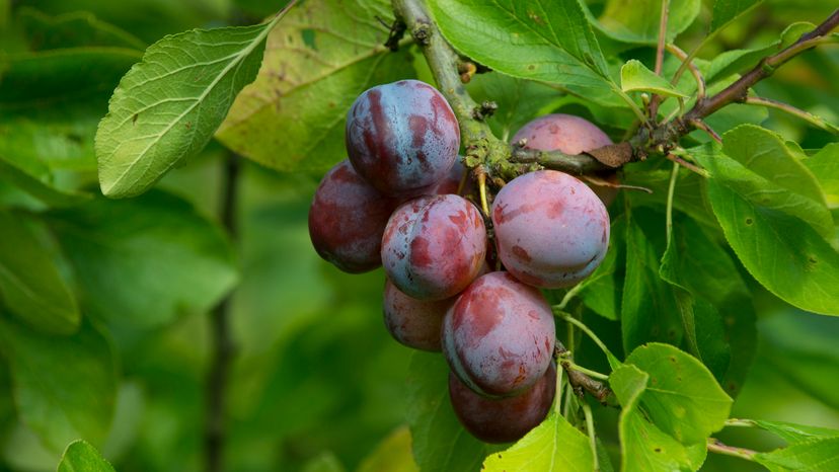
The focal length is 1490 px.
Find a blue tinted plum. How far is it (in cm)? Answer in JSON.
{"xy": [499, 335], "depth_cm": 45.6}
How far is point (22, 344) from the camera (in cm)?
66.4
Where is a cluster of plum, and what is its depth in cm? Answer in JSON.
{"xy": [455, 250], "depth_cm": 45.5}
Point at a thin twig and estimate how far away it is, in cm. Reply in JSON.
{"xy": [670, 201], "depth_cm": 51.0}
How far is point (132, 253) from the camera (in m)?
0.695
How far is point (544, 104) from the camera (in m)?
0.555
